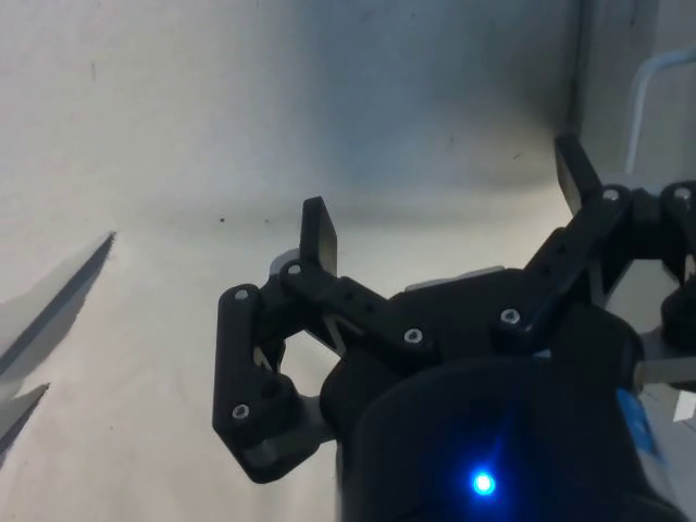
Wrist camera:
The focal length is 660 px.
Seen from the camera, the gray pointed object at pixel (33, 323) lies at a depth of 42 cm.
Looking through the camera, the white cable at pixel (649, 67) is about 27 cm away.
